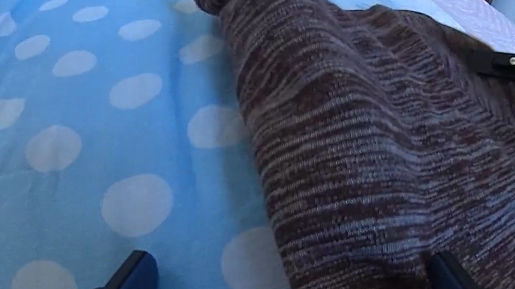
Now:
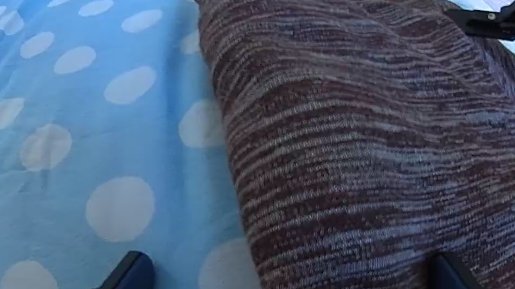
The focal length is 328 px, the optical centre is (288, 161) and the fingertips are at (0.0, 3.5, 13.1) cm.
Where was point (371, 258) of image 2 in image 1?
[385, 243]
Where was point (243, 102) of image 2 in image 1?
[275, 99]
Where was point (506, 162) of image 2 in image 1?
[479, 159]
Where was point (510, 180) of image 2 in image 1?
[482, 179]
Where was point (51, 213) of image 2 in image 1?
[64, 213]
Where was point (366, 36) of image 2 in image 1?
[354, 42]
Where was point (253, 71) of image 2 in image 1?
[282, 70]
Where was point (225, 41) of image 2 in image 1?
[251, 39]
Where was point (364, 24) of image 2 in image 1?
[350, 32]
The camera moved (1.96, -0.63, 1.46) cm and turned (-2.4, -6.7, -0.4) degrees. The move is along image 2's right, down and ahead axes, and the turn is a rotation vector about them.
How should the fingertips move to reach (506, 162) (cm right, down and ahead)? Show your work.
In image 1: (479, 159)
Lens distortion: too large to triangulate
Estimated depth ≈ 13.2 cm
Right of the camera ≈ 10.5 cm
Down from the camera ≈ 0.1 cm
From the fingertips = (right, down, depth) − fingertips = (10.5, 0.1, 13.2) − (0.0, 3.5, 13.1) = (10.5, -3.4, 0.1) cm
Between the fingers? no
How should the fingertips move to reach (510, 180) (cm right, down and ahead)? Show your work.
In image 1: (482, 179)
Lens distortion: too large to triangulate
Estimated depth ≈ 12.5 cm
Right of the camera ≈ 10.2 cm
Down from the camera ≈ 0.9 cm
From the fingertips = (right, down, depth) − fingertips = (10.2, 0.9, 12.5) − (0.0, 3.5, 13.1) = (10.2, -2.6, -0.6) cm
Between the fingers? no
